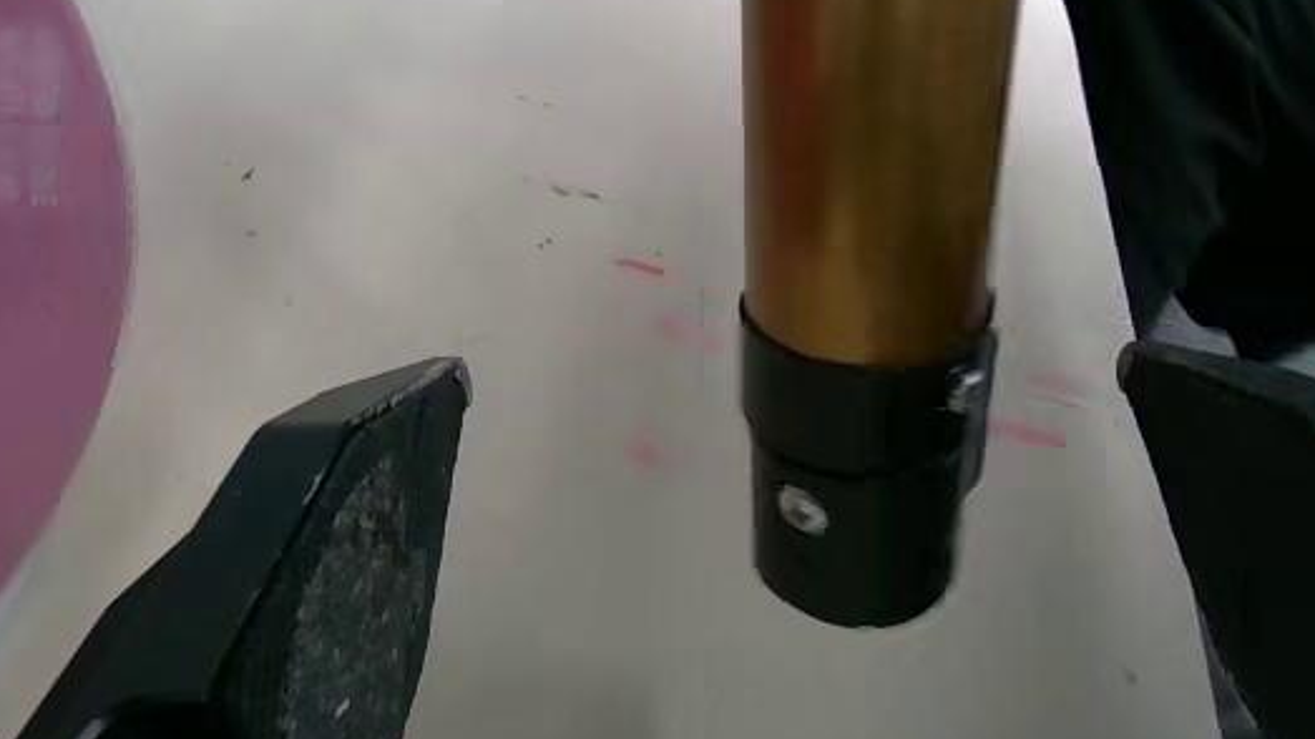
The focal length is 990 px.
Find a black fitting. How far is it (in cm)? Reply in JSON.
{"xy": [868, 456], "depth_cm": 9.3}
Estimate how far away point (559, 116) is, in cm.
27.0
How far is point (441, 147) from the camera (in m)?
0.250
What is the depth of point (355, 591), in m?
0.071
